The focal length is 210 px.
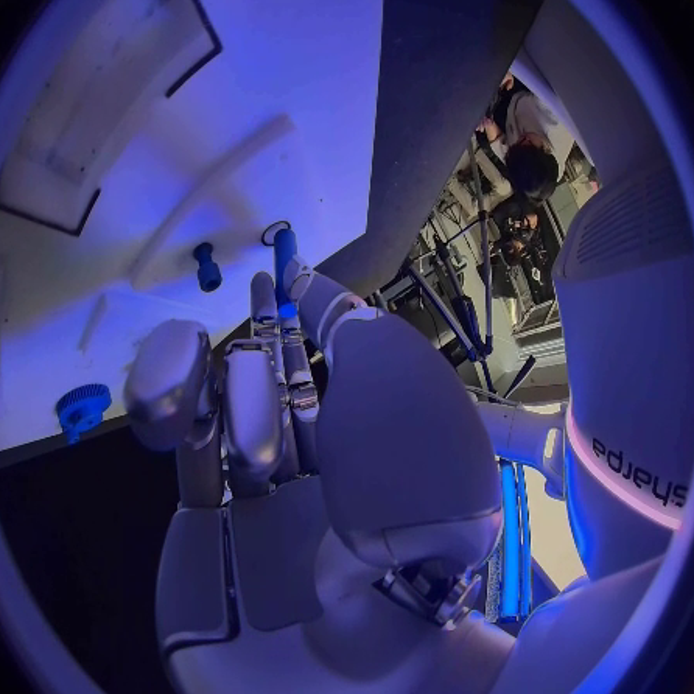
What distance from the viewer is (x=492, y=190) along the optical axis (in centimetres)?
188.3

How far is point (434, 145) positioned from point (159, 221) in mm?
212

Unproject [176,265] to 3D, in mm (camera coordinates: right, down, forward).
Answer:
(-96, -38, 92)

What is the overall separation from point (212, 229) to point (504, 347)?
12.865 ft

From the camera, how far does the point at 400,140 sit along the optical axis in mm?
127

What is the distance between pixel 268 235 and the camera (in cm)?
12.8

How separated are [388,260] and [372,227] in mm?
185

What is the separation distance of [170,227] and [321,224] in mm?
116

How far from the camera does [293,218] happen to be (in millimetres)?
134

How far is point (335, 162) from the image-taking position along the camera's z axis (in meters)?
0.11

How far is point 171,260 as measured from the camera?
0.09 meters

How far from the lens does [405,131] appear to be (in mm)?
120

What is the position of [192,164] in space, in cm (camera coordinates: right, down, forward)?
(-6.3, -6.2, 6.0)

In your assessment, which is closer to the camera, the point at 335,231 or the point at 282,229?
the point at 282,229

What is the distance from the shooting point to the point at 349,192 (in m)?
0.15

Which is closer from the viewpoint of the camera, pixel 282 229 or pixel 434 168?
pixel 282 229

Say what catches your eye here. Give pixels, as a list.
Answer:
- thin blue peg (283, 273)

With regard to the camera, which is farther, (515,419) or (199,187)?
(515,419)
